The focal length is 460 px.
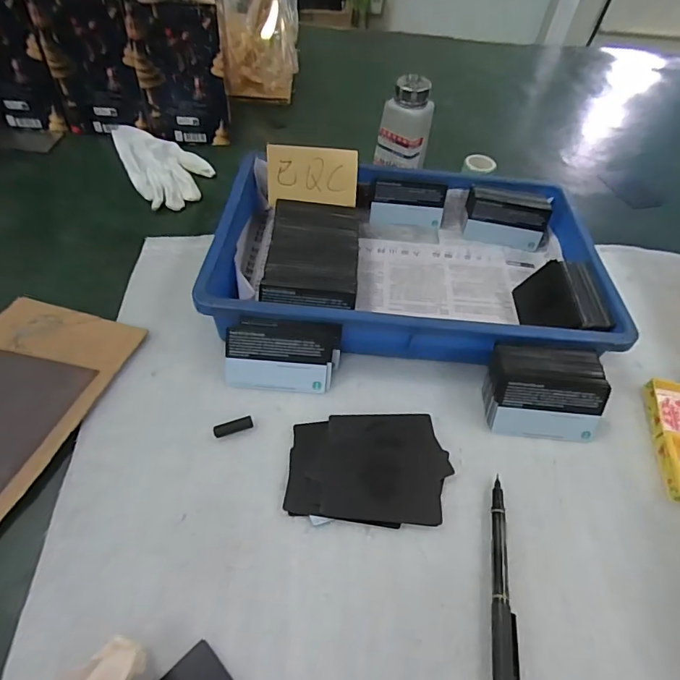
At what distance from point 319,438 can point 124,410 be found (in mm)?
158

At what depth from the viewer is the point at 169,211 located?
554 millimetres

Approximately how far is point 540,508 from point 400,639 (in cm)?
14.0

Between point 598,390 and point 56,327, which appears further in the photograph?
point 56,327

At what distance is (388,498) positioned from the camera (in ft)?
1.112

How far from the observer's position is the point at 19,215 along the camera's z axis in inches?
20.72

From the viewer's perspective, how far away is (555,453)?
0.373 m

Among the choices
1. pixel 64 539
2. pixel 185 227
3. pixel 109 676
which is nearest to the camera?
pixel 109 676

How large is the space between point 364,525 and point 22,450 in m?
0.252

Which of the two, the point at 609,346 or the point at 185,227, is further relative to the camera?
the point at 185,227

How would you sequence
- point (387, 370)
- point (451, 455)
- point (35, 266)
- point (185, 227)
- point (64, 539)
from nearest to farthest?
point (64, 539)
point (451, 455)
point (387, 370)
point (35, 266)
point (185, 227)

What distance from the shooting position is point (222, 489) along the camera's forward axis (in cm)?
33.4

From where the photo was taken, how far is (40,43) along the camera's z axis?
0.571 m

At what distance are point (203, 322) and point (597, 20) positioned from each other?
1.892 metres

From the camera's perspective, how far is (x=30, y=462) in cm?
32.7

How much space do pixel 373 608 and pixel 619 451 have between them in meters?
0.238

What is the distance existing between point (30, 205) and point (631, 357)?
26.61 inches

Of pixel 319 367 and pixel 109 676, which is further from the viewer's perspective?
pixel 319 367

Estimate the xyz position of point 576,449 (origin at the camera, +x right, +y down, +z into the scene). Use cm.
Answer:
(19.4, 9.0, 37.6)

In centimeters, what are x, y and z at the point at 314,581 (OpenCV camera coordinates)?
(-1.7, 15.8, 30.1)

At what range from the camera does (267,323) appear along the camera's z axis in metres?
0.379

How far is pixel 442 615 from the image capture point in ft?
0.973

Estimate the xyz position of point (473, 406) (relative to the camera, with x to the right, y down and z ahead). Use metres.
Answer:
(0.115, 0.057, 0.397)
